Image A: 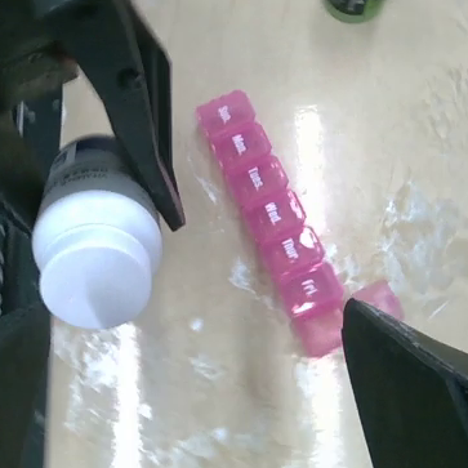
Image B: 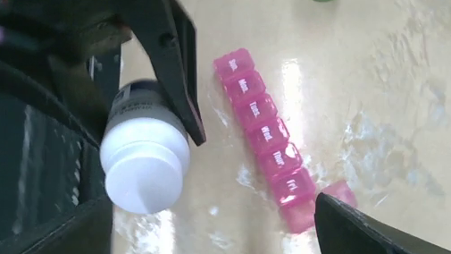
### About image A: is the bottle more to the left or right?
left

